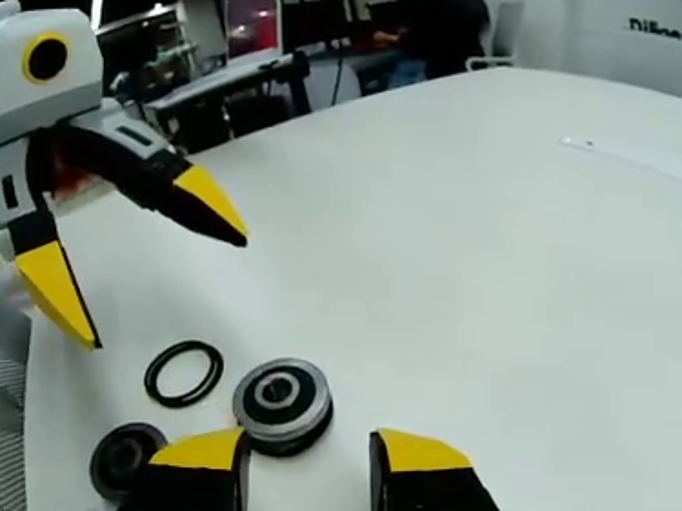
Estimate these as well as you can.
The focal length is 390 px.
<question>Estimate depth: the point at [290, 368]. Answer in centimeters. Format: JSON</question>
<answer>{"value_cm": 16.5}</answer>
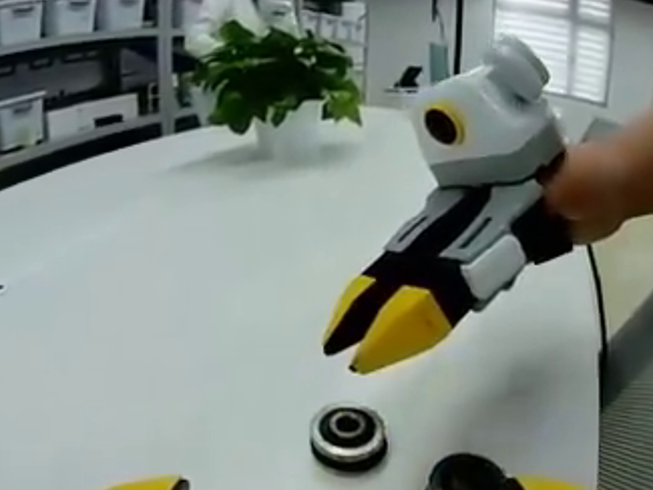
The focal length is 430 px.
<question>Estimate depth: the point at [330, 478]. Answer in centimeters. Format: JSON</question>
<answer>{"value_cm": 20.6}</answer>
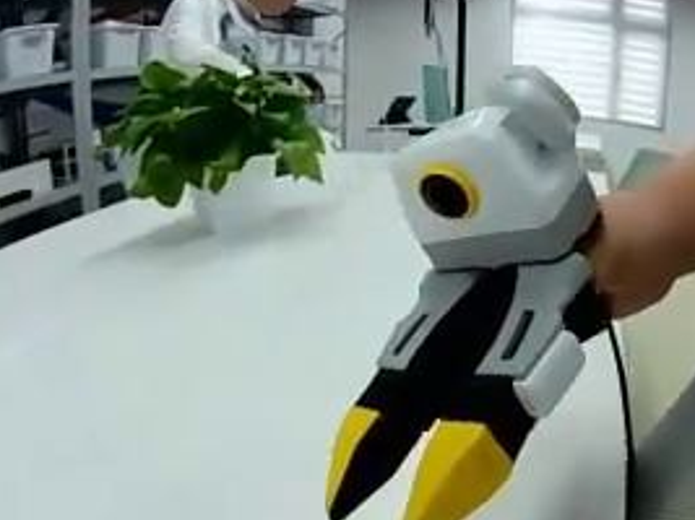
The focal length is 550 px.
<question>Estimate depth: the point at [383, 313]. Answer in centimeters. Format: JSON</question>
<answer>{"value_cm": 54.8}</answer>
